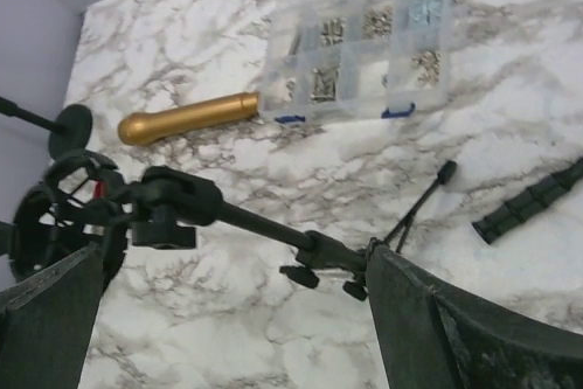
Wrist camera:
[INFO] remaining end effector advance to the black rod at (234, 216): 61 millimeters.
